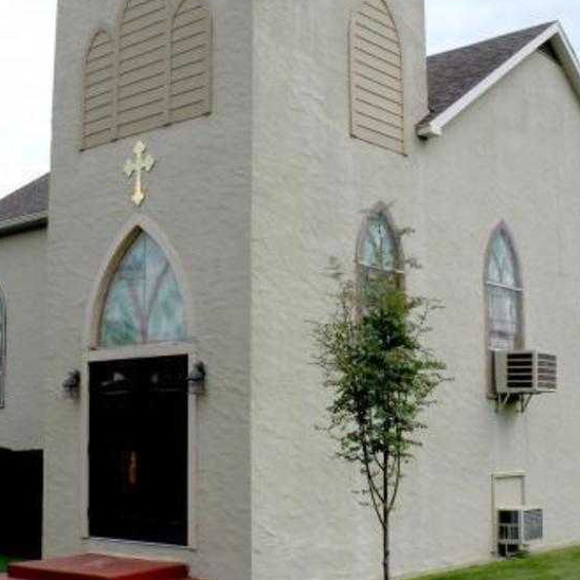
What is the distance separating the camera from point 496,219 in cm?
1743

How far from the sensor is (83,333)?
14884mm

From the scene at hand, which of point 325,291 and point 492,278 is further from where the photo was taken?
point 492,278

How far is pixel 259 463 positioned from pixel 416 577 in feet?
10.3

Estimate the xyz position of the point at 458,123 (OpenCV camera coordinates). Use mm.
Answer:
(2452, -2420, 16674)

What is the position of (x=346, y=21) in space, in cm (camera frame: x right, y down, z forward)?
(72, -342, 1458)

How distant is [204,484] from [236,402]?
104 centimetres

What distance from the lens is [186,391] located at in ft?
44.2

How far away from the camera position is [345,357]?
9.56 meters

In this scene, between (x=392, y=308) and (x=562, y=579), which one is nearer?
(x=392, y=308)

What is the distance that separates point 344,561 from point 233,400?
243 centimetres

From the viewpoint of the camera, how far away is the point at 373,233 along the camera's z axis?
14863 mm

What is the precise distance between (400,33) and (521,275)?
4521 mm

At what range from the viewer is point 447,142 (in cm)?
1637

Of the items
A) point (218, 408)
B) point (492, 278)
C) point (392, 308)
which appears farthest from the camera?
point (492, 278)

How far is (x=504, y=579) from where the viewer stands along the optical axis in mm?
13876

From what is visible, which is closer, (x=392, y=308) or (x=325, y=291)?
(x=392, y=308)

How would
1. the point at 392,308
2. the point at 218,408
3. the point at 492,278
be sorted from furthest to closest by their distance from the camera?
the point at 492,278, the point at 218,408, the point at 392,308

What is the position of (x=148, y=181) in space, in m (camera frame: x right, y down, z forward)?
(-1.75, -1.35, 14.23)

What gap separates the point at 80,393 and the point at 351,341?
6.02 metres

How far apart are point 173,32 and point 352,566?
6.81 meters

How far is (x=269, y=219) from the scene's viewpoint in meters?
13.1

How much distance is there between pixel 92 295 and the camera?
14809 mm
